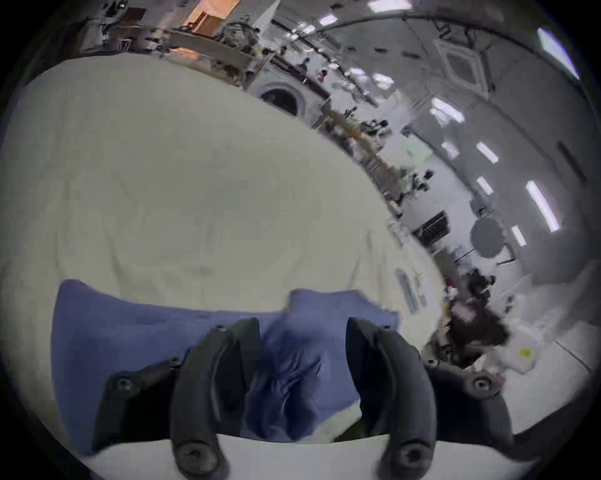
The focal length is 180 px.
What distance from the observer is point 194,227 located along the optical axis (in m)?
0.167

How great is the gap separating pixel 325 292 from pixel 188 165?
26.6cm

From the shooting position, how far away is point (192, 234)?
0.162 meters

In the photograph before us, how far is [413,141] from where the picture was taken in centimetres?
430.6

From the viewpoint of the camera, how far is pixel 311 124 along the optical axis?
1.416m

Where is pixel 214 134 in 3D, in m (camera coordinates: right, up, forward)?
(-0.164, 0.202, 0.276)

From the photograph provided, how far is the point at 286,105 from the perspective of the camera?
1.192 meters

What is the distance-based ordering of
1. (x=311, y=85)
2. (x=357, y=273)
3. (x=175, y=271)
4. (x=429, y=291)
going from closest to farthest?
(x=175, y=271) < (x=357, y=273) < (x=429, y=291) < (x=311, y=85)

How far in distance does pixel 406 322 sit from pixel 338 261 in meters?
0.282

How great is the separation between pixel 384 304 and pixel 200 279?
14.34 inches

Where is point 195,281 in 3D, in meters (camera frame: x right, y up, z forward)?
(-0.095, -0.038, 0.142)

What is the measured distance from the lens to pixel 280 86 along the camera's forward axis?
1.012 meters

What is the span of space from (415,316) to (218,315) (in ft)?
1.805

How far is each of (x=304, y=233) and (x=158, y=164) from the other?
0.789 ft

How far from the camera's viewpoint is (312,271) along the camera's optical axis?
0.847 ft

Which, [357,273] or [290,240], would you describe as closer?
[290,240]

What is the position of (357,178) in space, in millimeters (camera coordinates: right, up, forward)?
(300, 322, 874)

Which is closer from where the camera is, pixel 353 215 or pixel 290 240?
pixel 290 240

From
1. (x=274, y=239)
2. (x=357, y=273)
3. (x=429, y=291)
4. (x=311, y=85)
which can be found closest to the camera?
(x=274, y=239)

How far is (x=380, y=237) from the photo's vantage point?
0.567m

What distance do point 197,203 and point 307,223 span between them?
0.617ft

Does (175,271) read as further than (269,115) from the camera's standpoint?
No

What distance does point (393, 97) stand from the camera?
15.294 ft
